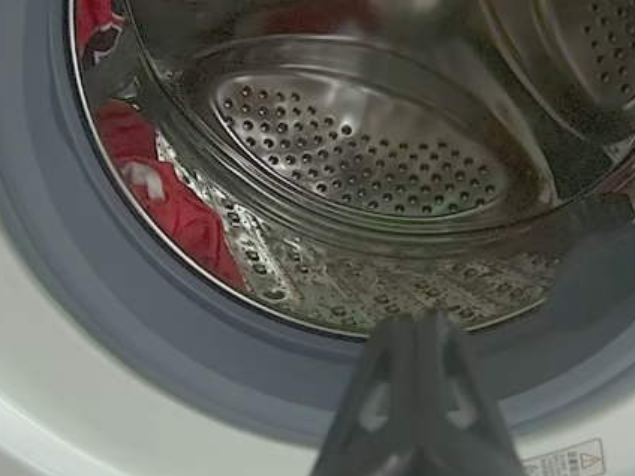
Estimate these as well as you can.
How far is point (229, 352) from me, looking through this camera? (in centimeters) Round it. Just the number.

41

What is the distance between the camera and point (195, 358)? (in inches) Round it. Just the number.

15

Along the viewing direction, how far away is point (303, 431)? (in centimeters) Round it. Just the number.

39

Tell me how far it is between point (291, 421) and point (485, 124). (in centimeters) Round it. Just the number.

41

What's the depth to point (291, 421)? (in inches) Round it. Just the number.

15

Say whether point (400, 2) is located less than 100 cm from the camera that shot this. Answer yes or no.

Yes.

